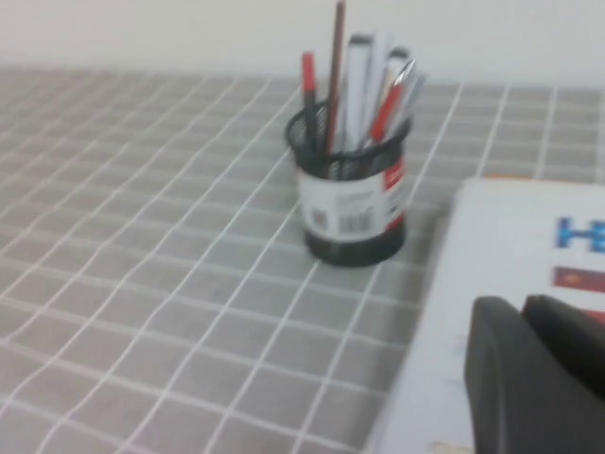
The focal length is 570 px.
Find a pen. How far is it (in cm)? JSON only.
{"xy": [307, 56], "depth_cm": 40.6}
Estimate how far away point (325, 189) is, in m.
0.414
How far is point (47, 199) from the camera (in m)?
0.590
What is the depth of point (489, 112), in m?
0.620
